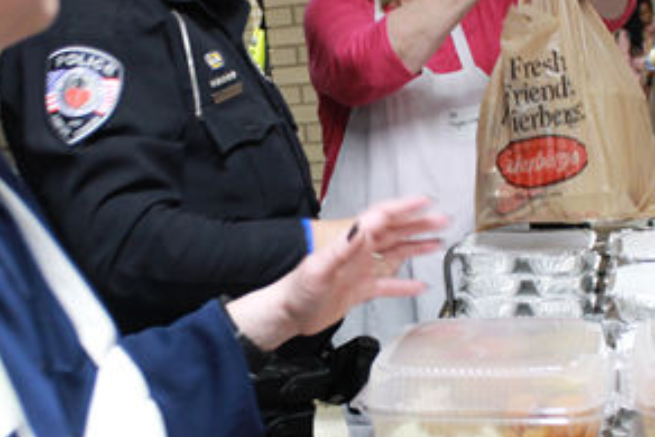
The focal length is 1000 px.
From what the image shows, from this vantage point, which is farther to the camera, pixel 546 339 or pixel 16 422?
pixel 546 339

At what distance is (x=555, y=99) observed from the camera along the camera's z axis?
1.91 meters

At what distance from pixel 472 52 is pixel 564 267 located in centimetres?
72

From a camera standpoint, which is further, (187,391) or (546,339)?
(546,339)

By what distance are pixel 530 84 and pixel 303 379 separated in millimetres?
762

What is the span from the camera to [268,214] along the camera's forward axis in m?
1.67

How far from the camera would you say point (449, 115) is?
232 centimetres

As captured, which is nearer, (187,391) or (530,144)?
(187,391)

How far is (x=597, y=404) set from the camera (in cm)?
124

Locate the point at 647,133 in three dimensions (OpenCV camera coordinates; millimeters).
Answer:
(614, -164, 1928)

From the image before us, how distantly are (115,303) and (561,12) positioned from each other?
1000 millimetres

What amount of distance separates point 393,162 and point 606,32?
23.2 inches

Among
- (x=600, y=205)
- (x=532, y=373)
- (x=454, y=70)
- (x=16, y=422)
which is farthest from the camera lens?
(x=454, y=70)

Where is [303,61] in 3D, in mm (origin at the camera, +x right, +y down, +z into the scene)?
(-123, -818, 5199)

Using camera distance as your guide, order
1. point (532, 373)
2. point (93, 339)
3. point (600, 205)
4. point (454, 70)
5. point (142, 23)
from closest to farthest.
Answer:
point (93, 339)
point (532, 373)
point (142, 23)
point (600, 205)
point (454, 70)

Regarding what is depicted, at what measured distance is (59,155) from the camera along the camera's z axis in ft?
4.74

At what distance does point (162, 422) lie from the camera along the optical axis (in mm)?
1057

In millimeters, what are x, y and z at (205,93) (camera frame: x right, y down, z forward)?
(-195, -200, 1592)

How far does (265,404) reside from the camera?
1.60m

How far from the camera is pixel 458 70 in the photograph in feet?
7.69

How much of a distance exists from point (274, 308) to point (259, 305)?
0.07ft

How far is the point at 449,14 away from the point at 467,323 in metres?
0.78

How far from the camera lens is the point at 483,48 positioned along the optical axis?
7.79 feet
